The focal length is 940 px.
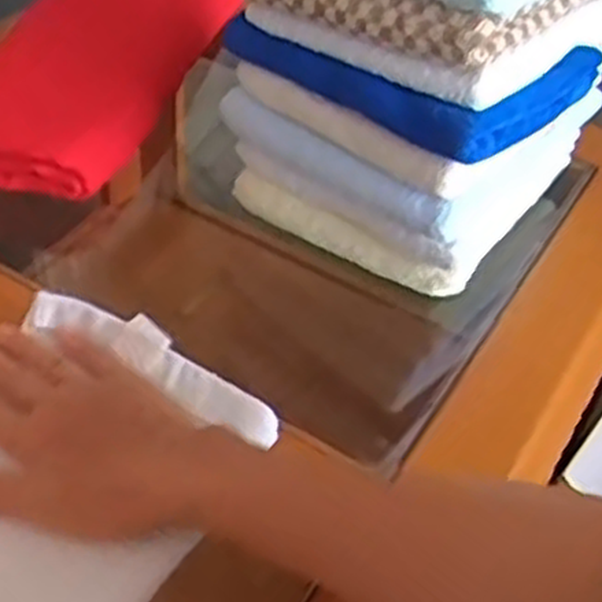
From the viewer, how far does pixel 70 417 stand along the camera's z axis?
48.2 centimetres

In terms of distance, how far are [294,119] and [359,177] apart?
0.189 ft

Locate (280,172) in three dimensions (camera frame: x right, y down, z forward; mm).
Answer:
(-14, -85, 617)

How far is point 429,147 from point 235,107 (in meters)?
0.15

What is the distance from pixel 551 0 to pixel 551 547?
0.32m

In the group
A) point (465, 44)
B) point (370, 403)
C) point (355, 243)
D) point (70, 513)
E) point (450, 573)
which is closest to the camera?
point (450, 573)

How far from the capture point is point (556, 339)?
0.62 m

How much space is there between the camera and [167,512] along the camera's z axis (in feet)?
1.43

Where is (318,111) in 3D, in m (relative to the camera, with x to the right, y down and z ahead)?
(0.011, -0.116, 0.574)

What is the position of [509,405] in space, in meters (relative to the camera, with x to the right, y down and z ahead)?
(0.133, 0.067, 0.604)

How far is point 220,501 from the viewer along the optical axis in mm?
424

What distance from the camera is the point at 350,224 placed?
0.60 metres

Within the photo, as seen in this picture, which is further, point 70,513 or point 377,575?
point 70,513

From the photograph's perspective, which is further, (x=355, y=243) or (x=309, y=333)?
(x=309, y=333)

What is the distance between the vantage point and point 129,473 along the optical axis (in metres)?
0.44

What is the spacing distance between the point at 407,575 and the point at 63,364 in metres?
0.23

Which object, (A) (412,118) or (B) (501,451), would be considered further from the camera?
(B) (501,451)

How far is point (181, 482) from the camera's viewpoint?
0.43m

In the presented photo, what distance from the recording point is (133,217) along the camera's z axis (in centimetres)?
109.0

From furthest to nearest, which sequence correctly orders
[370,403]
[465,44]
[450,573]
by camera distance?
[370,403], [465,44], [450,573]

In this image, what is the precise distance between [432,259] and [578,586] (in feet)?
0.82

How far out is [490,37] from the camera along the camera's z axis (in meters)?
0.50

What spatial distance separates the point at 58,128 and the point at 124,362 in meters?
0.20
